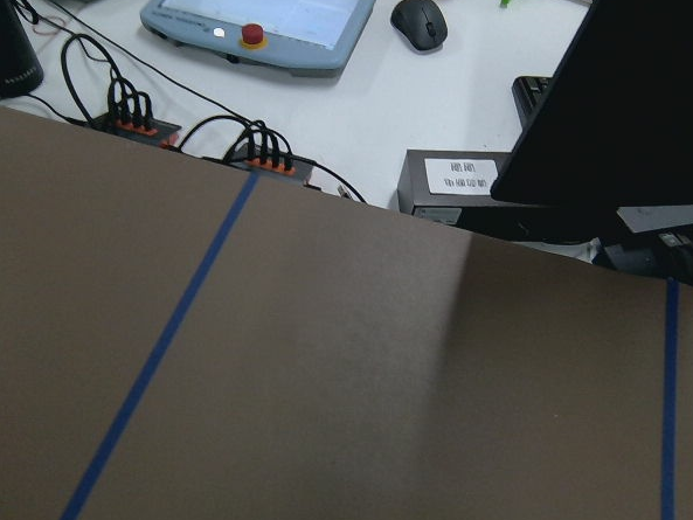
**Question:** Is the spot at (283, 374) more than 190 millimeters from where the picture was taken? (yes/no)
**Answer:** yes

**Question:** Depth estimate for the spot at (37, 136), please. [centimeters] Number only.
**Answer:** 49.9

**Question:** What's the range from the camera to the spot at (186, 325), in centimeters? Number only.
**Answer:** 42.2

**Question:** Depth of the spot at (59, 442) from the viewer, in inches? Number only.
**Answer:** 14.6

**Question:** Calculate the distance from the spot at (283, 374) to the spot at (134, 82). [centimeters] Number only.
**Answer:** 46.2

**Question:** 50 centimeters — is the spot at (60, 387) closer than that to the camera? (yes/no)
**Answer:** yes

